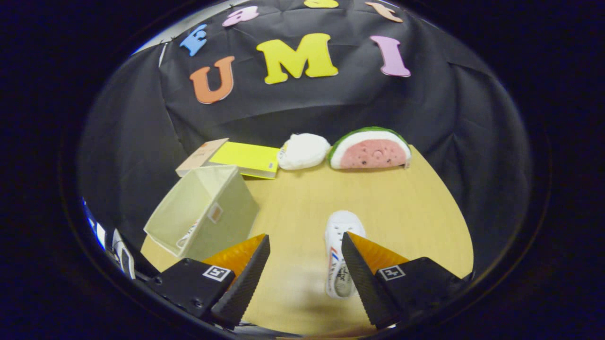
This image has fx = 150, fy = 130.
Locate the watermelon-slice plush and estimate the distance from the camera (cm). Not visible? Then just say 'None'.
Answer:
(371, 149), 45.4 cm
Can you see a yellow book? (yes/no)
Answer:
Yes.
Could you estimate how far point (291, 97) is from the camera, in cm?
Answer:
65.6 cm.
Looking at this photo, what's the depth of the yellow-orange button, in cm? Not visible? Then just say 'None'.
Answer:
None
